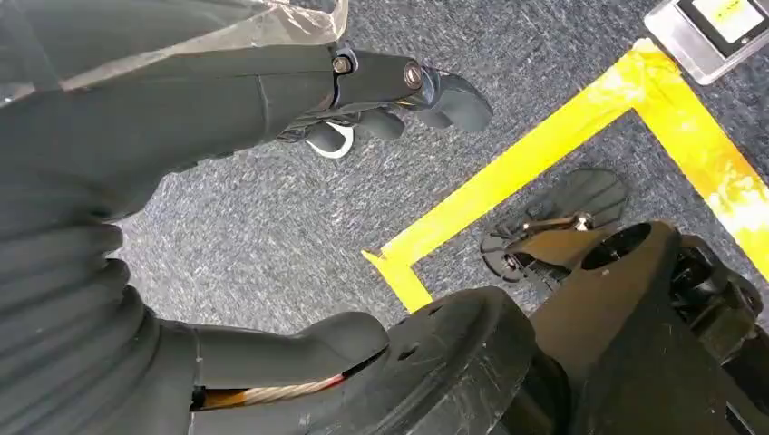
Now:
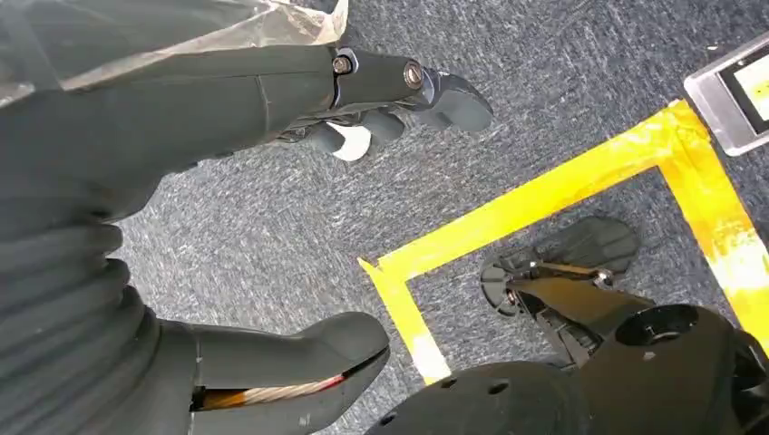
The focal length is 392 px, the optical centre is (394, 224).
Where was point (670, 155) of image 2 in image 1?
[644, 95]
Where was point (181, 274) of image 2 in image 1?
[201, 295]
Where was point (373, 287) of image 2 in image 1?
[380, 277]
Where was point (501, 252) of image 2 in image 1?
[497, 221]
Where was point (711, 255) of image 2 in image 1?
[702, 188]
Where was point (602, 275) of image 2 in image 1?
[582, 219]
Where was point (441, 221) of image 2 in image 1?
[434, 201]
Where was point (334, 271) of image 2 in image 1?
[341, 268]
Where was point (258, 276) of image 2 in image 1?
[272, 285]
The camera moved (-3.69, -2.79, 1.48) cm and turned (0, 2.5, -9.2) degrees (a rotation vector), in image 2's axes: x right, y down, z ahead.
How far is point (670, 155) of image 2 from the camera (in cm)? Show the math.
Same point in image 1: (644, 95)
Lens distortion: small
With the camera's turn undone = (644, 95) rotated by (0, -2.5, 9.2) degrees = (637, 138)
Shift in x = 637 − 670 = -33 px
Pixels from centre = 637 − 394 = 243 px
Depth = (focal length × move right − pixels from centre × move ahead) / shift = (392 × (-3.69) − 243 × 1.48) / (-33) = (-1446.48 − 359.64) / (-33) = -1806.12 / (-33) = 54.7 cm
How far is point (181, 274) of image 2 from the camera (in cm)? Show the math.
Same point in image 1: (201, 295)
Lens distortion: small
With the camera's turn undone = (201, 295) rotated by (0, -2.5, 9.2) degrees = (170, 263)
Shift in x = 170 − 181 = -11 px
Pixels from centre = 170 − 394 = -224 px
Depth = (focal length × move right − pixels from centre × move ahead) / shift = (392 × (-3.69) − (-224) × 1.48) / (-11) = (-1446.48 − (-331.52)) / (-11) = -1114.96 / (-11) = 101.4 cm
